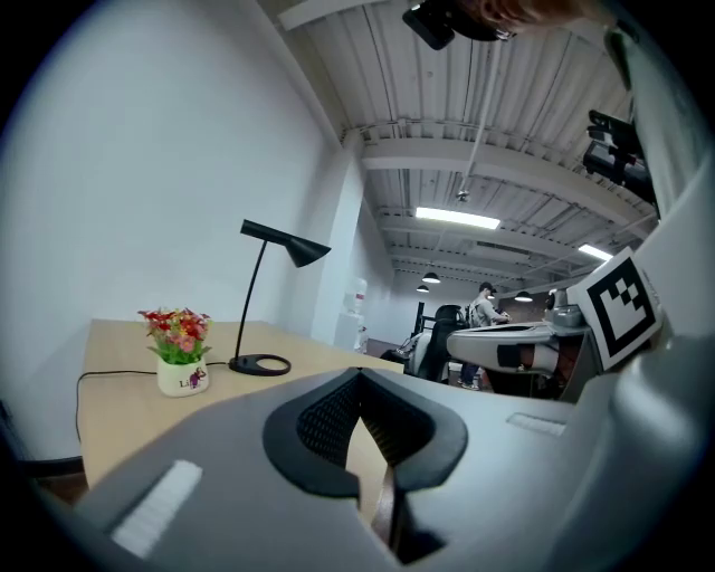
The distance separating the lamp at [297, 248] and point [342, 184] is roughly 4.1 ft.
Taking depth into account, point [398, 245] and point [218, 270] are 14.8 ft apart.
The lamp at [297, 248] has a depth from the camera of 1.7 ft.
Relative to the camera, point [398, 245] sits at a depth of 15.3 ft.
